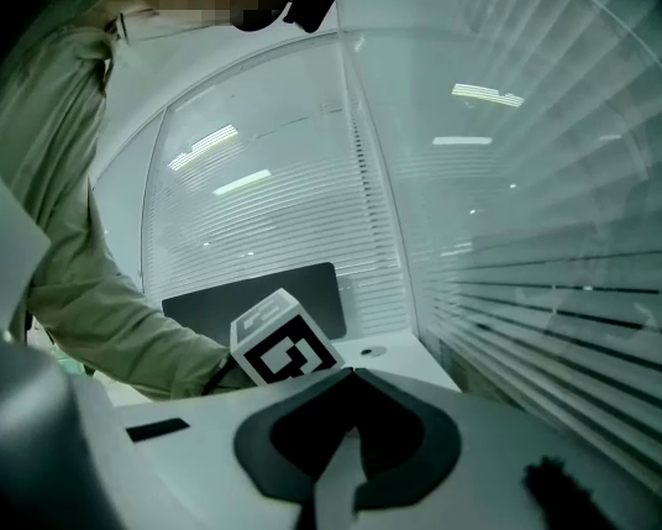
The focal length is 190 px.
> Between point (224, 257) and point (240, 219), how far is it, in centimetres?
about 14 cm
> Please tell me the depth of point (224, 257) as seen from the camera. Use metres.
about 0.62 m
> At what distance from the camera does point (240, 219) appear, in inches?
about 24 in
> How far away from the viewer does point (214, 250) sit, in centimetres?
about 63 cm
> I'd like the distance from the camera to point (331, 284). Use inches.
about 22 in
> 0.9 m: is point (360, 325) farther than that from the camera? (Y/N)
N
